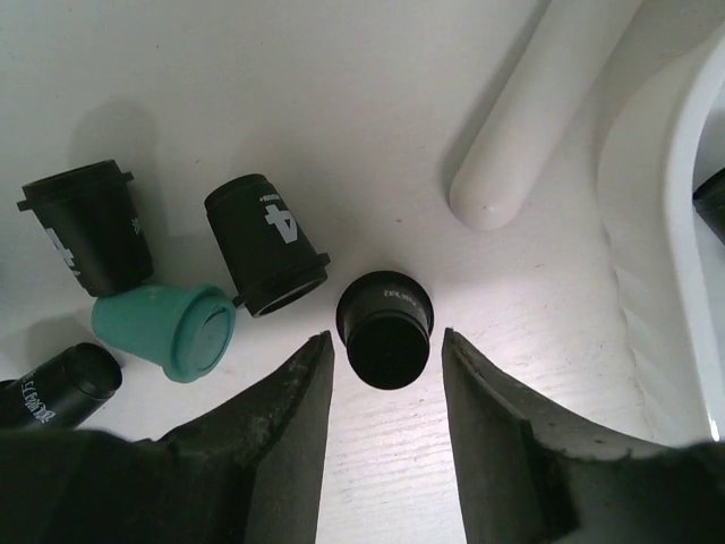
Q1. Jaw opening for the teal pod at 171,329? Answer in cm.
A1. 3.0

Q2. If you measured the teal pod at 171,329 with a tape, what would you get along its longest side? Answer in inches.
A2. 1.9

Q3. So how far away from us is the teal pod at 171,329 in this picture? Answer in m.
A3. 0.146

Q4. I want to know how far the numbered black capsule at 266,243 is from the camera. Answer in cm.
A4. 14.2

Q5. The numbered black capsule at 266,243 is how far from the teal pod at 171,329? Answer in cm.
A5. 4.3

